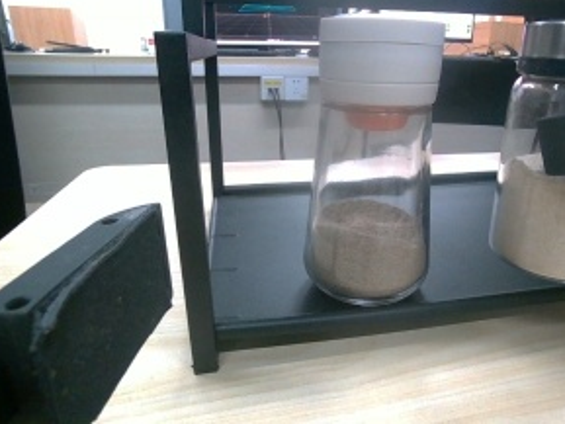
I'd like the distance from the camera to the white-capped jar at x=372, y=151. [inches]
Roughly 9.1 inches.

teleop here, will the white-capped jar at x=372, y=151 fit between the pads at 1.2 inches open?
No.

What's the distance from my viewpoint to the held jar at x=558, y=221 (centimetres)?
The held jar at x=558, y=221 sits about 23.1 centimetres away.

